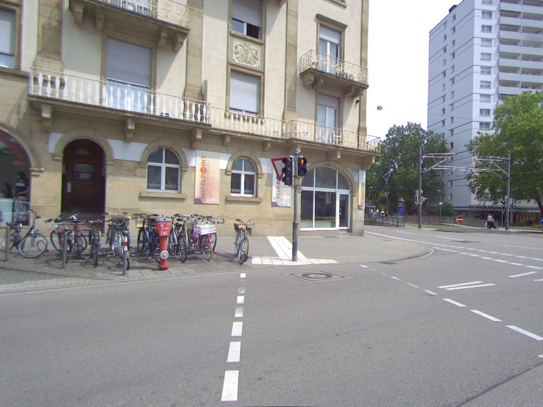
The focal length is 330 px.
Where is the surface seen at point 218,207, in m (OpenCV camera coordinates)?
(-2.37, 0.17, 15.09)

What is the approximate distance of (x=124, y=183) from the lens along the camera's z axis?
13.1 meters

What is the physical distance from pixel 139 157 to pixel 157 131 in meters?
1.31

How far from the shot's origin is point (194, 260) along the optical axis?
913cm

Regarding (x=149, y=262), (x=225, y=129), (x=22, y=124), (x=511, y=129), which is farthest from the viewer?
(x=511, y=129)

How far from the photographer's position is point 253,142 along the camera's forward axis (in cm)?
1595

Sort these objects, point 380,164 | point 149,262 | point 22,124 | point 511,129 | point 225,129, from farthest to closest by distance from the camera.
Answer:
1. point 380,164
2. point 511,129
3. point 225,129
4. point 22,124
5. point 149,262

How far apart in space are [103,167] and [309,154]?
9.64 meters

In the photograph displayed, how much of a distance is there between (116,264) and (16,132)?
6.59 m

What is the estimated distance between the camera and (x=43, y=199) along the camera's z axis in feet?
38.9

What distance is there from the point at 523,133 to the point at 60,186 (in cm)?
5689

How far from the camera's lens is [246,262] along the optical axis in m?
9.23

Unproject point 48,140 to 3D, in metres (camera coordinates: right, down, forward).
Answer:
(-7.75, -2.11, 11.92)

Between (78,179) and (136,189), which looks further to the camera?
(78,179)

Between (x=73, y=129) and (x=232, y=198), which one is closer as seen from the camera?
(x=73, y=129)

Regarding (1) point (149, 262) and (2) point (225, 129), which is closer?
(1) point (149, 262)

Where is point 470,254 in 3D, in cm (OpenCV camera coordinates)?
(736, 181, 1207)

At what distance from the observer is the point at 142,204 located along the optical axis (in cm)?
1347

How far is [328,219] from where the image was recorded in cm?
1878

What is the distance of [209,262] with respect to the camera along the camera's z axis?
9.24m

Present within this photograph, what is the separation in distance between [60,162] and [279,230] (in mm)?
9976

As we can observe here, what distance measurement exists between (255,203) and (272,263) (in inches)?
270

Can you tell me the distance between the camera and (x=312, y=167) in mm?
18005
